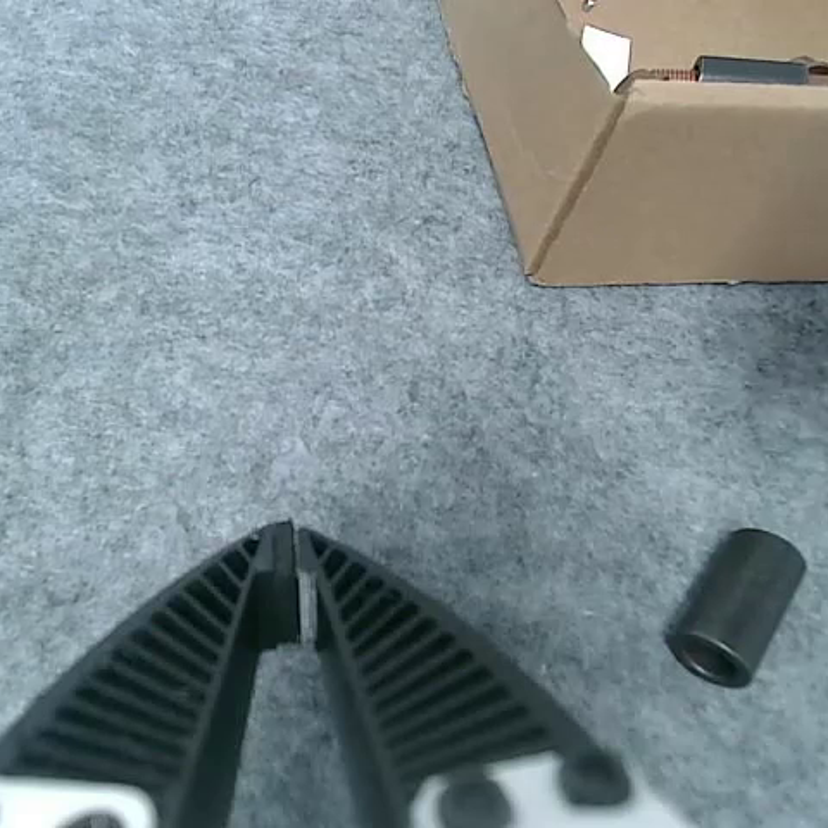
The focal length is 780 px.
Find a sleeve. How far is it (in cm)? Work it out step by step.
Location: (733, 608)
Edges: (699, 675), (770, 533)
Size in the image = √((770 - 699)² + (675 - 533)²) = 159 px
Physical size ≈ 3.4 cm
Depth = focal length · physical size / size in the image = 780 · 3.4 / 159 = 16.7 cm
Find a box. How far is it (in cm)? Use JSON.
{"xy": [690, 164], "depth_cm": 17.3}
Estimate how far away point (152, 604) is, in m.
0.11
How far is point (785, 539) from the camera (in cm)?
17.6
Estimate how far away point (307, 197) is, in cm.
20.4
